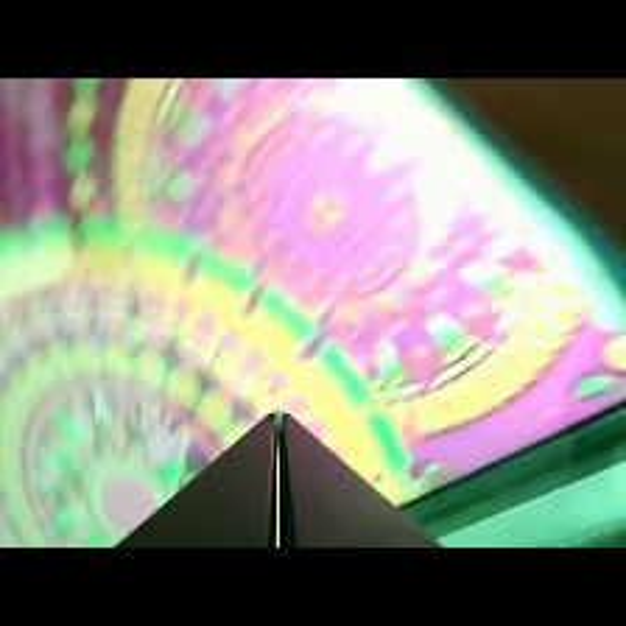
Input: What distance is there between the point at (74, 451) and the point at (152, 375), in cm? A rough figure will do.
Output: 15
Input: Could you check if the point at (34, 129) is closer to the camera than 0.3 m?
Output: No.
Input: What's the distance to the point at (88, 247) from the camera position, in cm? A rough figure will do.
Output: 59
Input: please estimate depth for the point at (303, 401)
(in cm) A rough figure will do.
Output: 54
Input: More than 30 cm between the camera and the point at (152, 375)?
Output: Yes.
